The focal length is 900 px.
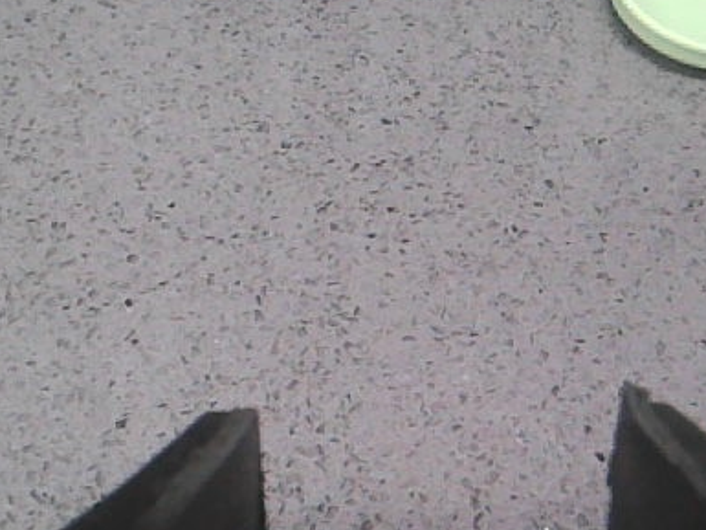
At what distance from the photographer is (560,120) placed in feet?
0.91

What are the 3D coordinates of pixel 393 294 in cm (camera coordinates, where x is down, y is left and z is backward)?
(0.8, -1.1, -23.9)

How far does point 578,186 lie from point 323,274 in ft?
0.27

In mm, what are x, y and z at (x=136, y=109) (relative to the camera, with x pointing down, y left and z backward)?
(-46, 63, -273)

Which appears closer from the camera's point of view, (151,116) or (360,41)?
(151,116)

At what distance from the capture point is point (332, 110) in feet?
0.90

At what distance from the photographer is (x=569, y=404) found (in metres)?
0.22

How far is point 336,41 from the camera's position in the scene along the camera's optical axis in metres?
0.29

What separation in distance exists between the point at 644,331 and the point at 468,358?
1.94 inches

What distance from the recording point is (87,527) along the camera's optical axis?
8.9 centimetres

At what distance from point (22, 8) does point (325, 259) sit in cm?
13.5

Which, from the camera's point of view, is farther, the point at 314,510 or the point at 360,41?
the point at 360,41

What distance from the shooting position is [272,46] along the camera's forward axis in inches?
11.43

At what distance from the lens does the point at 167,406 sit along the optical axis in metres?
0.22

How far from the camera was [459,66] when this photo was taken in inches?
11.38

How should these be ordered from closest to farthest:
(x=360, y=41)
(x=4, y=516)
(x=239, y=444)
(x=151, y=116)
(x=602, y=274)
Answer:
(x=239, y=444)
(x=4, y=516)
(x=602, y=274)
(x=151, y=116)
(x=360, y=41)

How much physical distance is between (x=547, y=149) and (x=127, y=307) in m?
0.13

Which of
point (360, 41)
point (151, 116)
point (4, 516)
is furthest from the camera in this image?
point (360, 41)

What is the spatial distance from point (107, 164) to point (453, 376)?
0.12 m

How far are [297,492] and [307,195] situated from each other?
87 millimetres

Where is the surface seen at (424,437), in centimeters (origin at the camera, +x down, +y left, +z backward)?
(4.2, -1.7, -21.7)

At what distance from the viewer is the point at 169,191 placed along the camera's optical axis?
0.26 meters
